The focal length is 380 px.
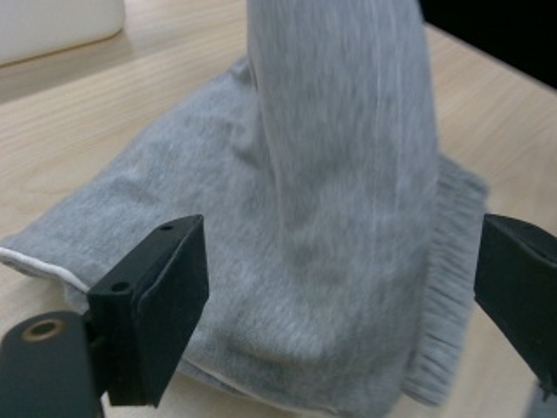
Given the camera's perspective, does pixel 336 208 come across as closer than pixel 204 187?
Yes

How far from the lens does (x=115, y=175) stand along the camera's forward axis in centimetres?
21.7

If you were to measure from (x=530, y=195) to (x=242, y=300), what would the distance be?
23.0cm

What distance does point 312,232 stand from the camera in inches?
5.76

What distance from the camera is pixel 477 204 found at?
0.25m

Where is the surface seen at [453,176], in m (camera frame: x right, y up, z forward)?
(0.126, 0.023, 0.261)

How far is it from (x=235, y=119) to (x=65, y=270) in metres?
0.14

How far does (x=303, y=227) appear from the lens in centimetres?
14.8

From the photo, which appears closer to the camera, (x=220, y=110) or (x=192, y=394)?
(x=192, y=394)

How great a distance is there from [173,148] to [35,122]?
0.09 meters

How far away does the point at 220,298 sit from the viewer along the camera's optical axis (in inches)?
6.78

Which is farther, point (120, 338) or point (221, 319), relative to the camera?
point (221, 319)

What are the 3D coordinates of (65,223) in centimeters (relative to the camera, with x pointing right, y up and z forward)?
(-10.1, -0.7, 19.0)

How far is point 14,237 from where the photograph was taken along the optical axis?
0.18 metres

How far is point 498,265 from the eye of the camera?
8.4 centimetres

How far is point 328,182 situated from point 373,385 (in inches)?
3.26

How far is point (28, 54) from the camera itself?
0.28 m

